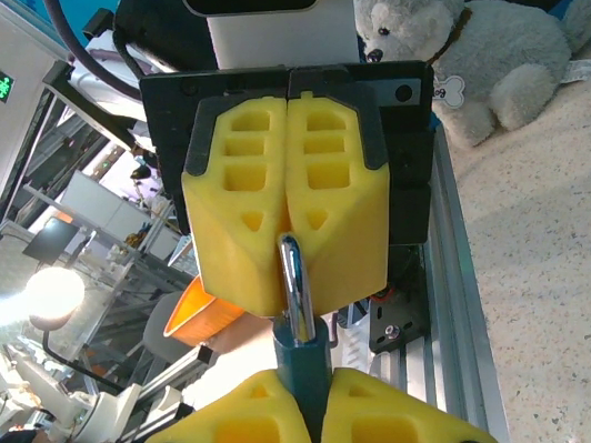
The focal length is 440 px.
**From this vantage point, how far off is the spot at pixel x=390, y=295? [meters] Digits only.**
0.453

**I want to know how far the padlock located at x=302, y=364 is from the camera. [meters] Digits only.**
0.080

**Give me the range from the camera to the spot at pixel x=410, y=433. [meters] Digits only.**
0.068

